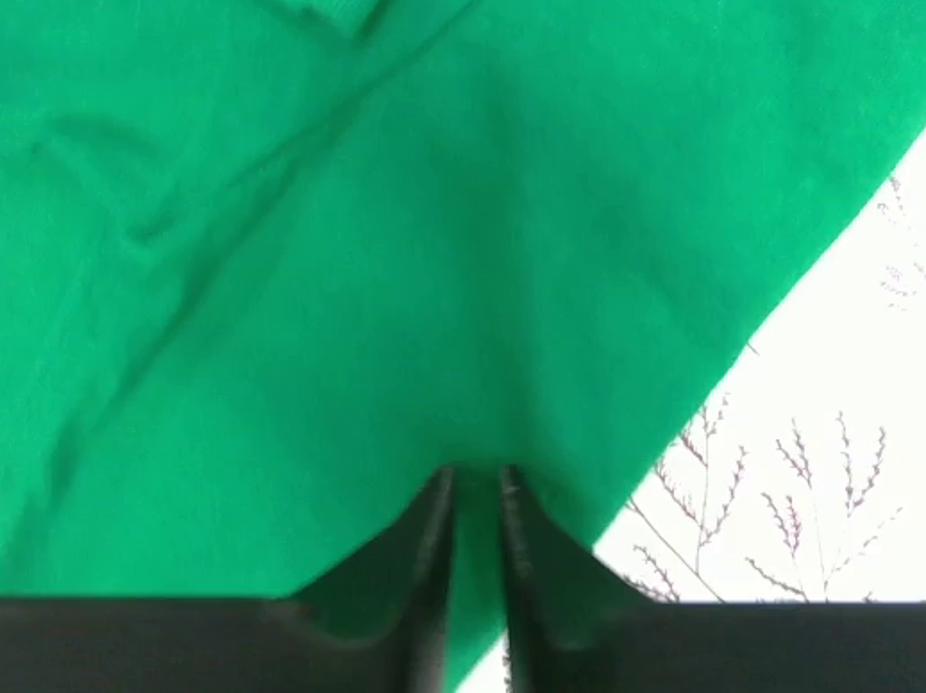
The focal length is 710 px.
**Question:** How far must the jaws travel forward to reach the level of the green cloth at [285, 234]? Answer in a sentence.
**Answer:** Projected onto the approach axis, the distance from the fingertips to the green cloth comes to 1.3 inches.

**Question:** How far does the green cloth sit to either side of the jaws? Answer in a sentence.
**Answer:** The side-to-side move that centers the gripper on the green cloth is 1.5 inches to the left.

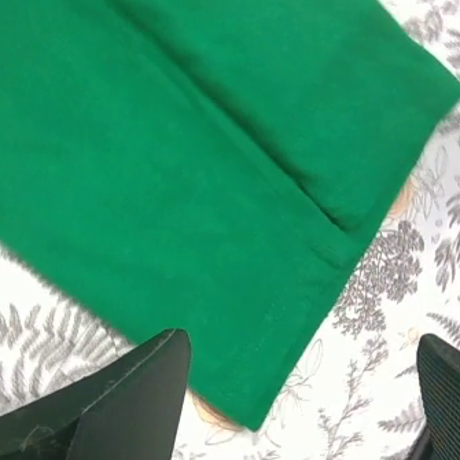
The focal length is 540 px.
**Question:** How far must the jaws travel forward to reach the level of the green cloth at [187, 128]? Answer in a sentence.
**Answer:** Projected onto the approach axis, the distance from the fingertips to the green cloth comes to 5.5 inches.

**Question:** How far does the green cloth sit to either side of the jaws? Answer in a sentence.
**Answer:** The side-to-side move that centers the gripper on the green cloth is 2.2 inches to the left.

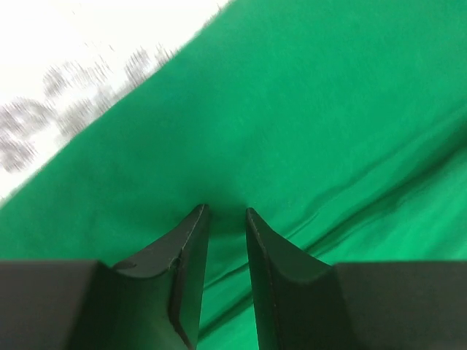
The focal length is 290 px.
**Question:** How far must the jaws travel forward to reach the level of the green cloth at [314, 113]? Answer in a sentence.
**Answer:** Projected onto the approach axis, the distance from the fingertips to the green cloth comes to 1.1 inches.

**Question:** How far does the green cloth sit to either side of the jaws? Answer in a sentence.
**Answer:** The side-to-side move that centers the gripper on the green cloth is 1.6 inches to the right.

